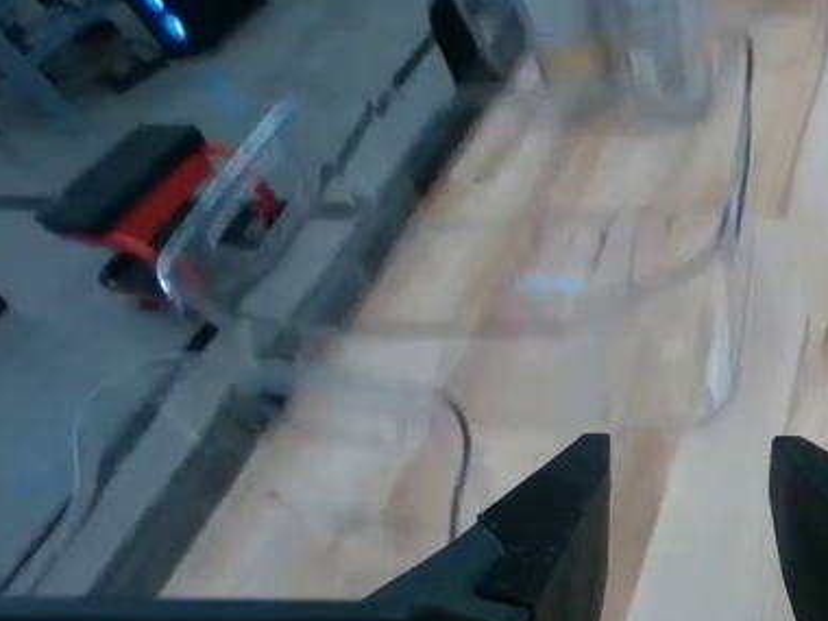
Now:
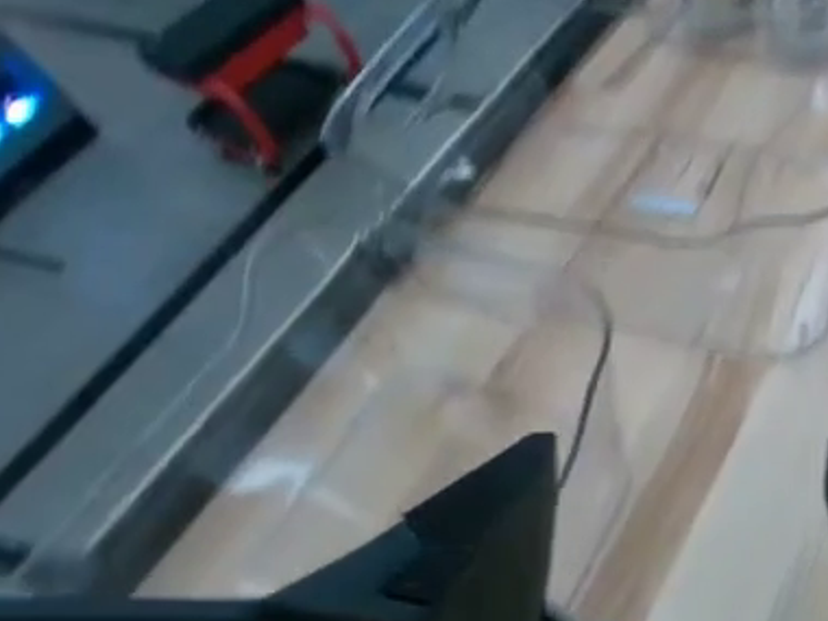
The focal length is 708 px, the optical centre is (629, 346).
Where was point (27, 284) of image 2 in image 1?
out of view
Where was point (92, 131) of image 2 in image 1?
[1, 305]
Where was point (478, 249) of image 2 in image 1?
[358, 372]
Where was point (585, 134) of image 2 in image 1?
[464, 227]
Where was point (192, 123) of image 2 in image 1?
[104, 279]
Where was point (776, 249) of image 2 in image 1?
[671, 312]
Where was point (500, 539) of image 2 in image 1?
on the gripper
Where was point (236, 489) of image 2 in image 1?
out of view
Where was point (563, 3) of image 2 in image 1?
[428, 103]
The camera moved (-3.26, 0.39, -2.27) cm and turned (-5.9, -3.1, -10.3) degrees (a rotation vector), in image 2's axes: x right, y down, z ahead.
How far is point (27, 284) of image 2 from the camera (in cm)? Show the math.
In image 1: out of view, so can't triangulate
Estimated depth ≈ 183.2 cm
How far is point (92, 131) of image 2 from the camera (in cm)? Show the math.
In image 1: (1, 305)
Lens distortion: too large to triangulate
Estimated depth ≈ 219.7 cm
